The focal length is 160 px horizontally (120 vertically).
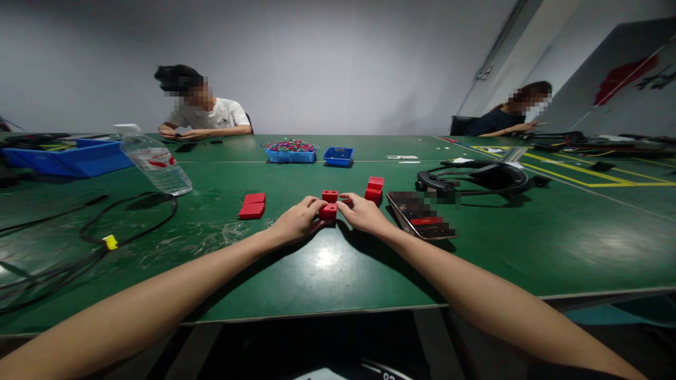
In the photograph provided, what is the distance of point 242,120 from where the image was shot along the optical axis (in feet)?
4.009

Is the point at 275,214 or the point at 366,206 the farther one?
the point at 275,214

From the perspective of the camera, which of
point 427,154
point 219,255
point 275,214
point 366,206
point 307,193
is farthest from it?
point 427,154

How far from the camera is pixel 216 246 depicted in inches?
11.75

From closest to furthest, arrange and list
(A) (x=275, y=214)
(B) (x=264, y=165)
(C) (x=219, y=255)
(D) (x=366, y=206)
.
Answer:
1. (C) (x=219, y=255)
2. (D) (x=366, y=206)
3. (A) (x=275, y=214)
4. (B) (x=264, y=165)

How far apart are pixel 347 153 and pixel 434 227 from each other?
0.534 m

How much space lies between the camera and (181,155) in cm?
76.3

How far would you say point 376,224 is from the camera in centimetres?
27.3

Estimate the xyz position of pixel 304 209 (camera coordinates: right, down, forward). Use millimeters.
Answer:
(-56, 66, 312)

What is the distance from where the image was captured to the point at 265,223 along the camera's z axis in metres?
0.353

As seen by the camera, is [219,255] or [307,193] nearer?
[219,255]

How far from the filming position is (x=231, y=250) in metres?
0.239

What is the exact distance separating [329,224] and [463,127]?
2.206 m

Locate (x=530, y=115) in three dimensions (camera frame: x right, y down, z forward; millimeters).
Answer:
(2945, -1343, 2412)

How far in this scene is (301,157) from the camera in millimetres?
675

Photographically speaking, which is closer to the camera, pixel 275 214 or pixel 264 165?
pixel 275 214

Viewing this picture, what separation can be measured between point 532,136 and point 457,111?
2.124m

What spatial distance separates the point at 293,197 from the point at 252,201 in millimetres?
102

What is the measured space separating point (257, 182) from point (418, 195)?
0.488 m

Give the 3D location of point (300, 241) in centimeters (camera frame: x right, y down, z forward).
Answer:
(-5.9, 13.8, 29.1)

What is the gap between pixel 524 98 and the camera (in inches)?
58.60

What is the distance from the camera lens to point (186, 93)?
1.124m

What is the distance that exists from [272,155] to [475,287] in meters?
0.716
